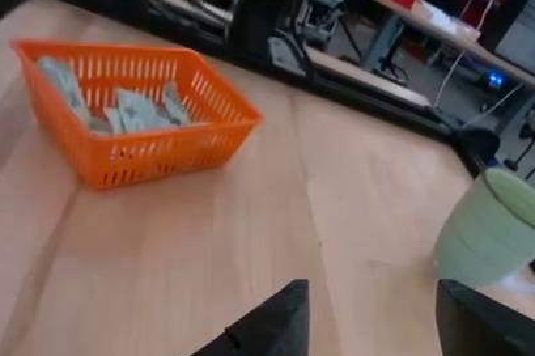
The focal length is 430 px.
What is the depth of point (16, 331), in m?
0.212
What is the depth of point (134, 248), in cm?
28.0
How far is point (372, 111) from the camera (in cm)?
63.7
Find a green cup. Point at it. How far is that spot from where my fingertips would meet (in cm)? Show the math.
Where the fingertips would meet: pixel (372, 296), depth ≈ 10.9 cm
Green cup: pixel (501, 229), depth ≈ 35.6 cm
Forward = object depth - fingertip depth = 35.6 - 10.9 = 24.7 cm
Right of the fingertips ≈ 13.3 cm
Down from the fingertips ≈ -1.4 cm
Total distance = sqrt(forward^2 + right^2 + down^2) = sqrt(24.7^2 + 13.3^2 + (-1.4)^2) = 28.1 cm
